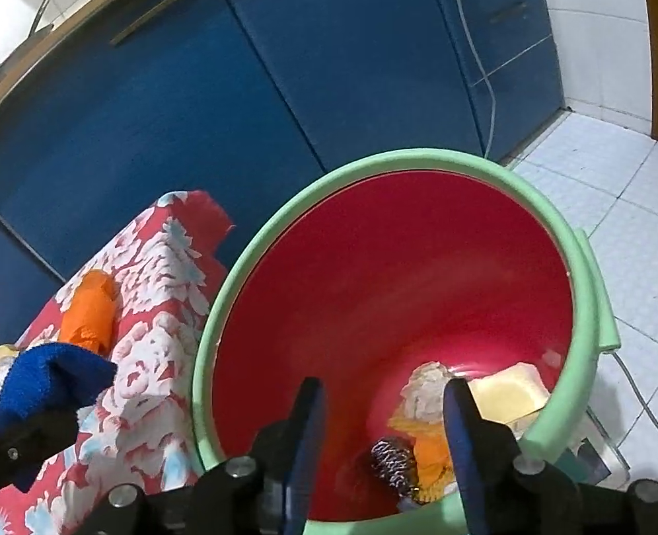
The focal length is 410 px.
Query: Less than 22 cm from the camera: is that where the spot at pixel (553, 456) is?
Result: yes
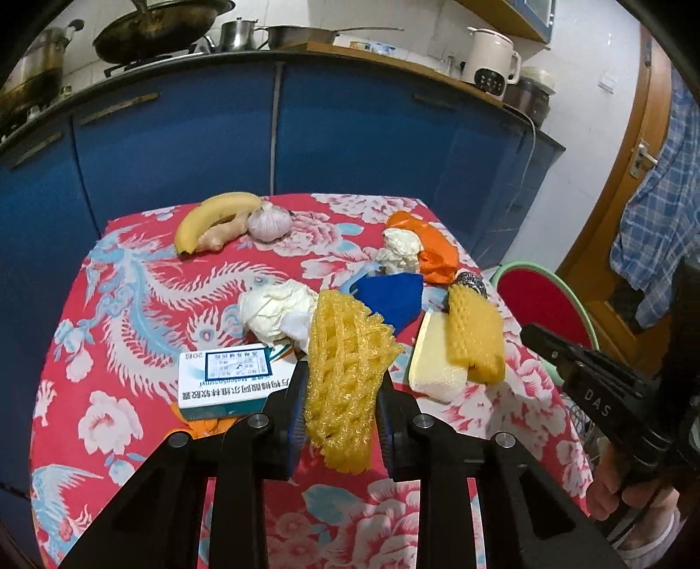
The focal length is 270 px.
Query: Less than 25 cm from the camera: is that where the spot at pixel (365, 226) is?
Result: no
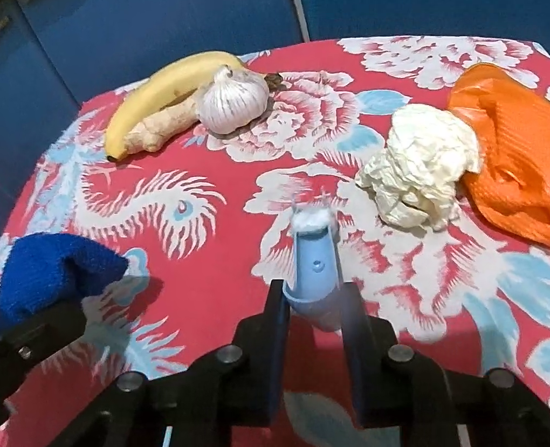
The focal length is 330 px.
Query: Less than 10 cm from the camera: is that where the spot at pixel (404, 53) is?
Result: no
